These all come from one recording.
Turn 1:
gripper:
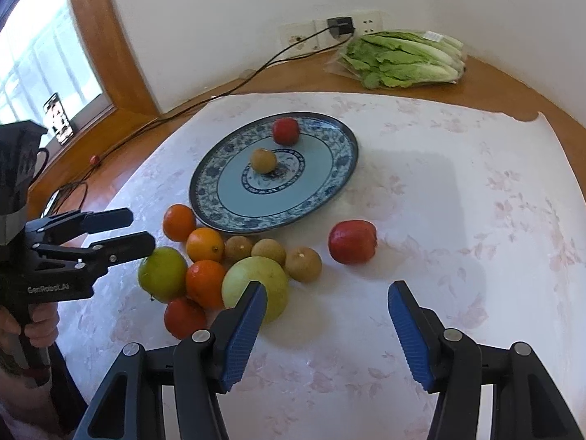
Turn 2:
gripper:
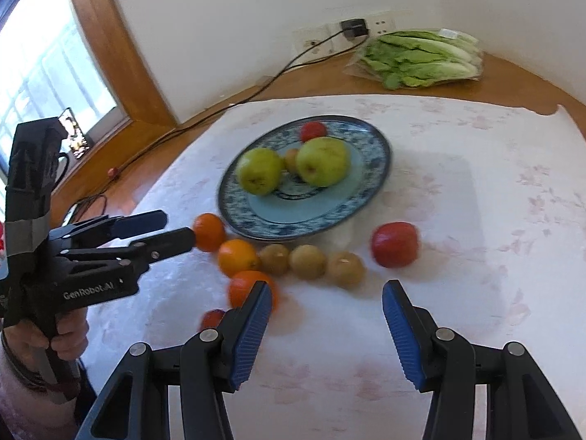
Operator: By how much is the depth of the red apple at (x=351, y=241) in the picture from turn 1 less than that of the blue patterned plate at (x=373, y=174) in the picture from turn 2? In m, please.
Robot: 0.057 m
